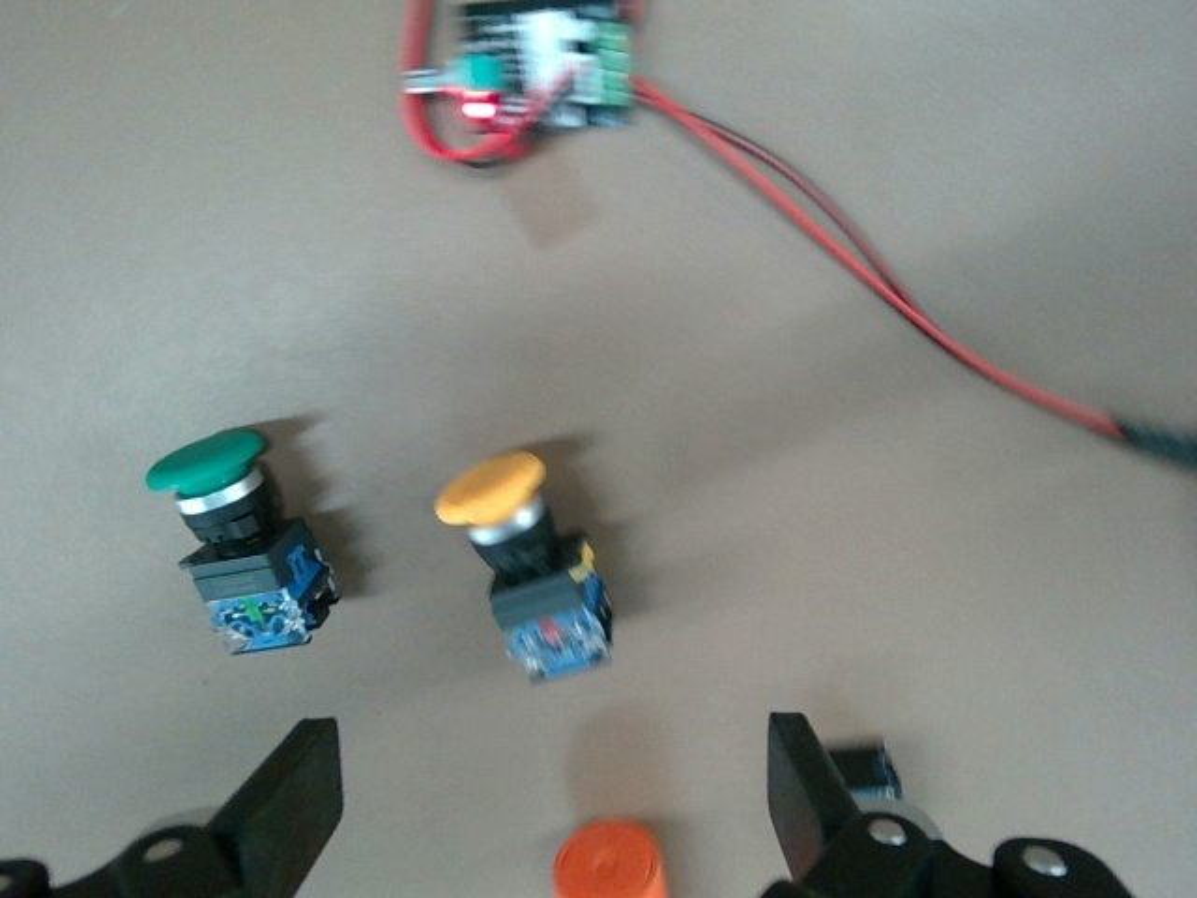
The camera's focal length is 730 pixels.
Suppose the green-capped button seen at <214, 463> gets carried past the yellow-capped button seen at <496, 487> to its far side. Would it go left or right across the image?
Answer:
Right
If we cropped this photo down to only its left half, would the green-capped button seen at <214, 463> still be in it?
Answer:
Yes
